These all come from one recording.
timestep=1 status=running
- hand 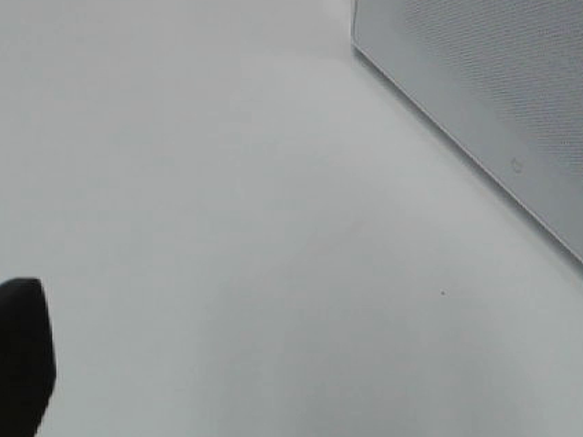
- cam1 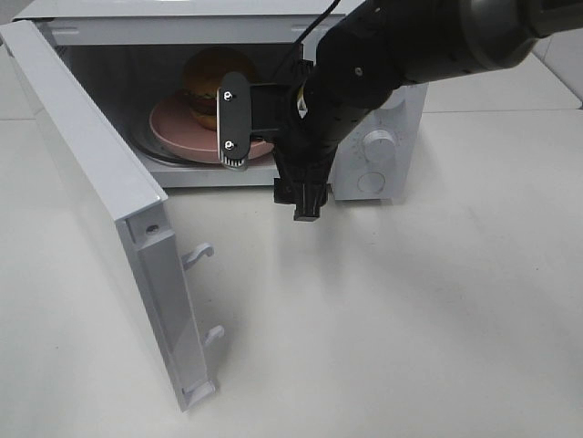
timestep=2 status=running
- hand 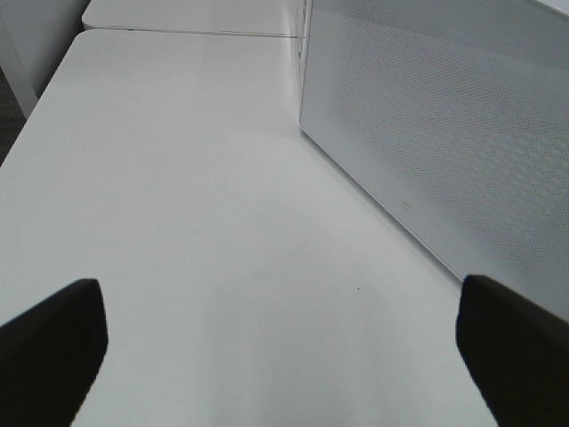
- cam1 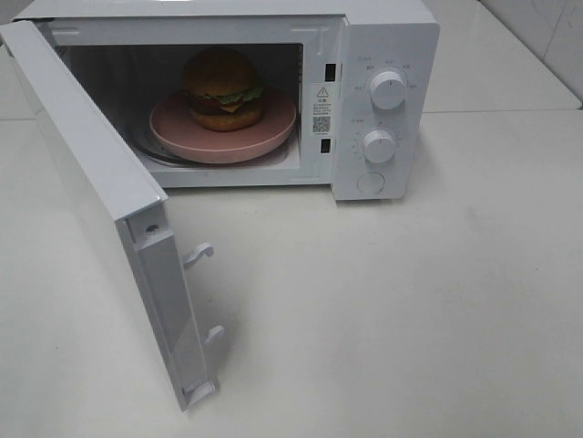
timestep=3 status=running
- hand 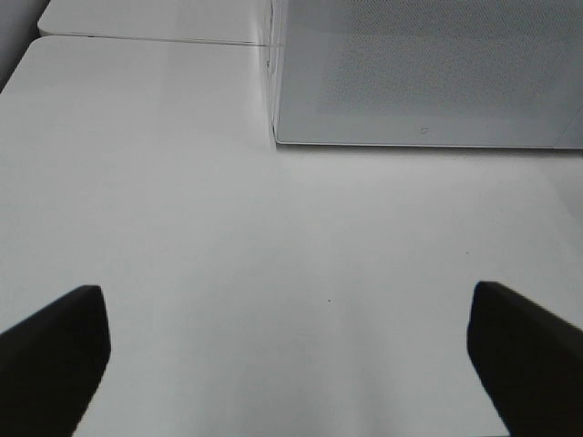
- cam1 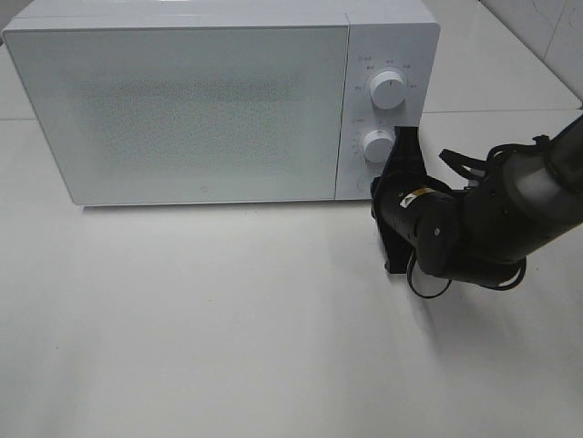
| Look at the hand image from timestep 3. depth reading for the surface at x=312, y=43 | 0.432m. |
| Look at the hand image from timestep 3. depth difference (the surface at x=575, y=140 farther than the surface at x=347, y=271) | 0.118m. |
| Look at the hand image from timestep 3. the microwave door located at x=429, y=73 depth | 0.472m. |
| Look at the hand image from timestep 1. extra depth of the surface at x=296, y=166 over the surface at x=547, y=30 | 0.114m. |
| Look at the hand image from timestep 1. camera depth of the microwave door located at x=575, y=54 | 0.344m. |
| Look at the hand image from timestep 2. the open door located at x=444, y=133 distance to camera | 0.357m. |
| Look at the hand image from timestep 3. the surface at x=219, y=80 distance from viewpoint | 0.628m. |
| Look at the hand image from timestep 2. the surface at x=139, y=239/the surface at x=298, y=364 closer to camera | The surface at x=298, y=364. |
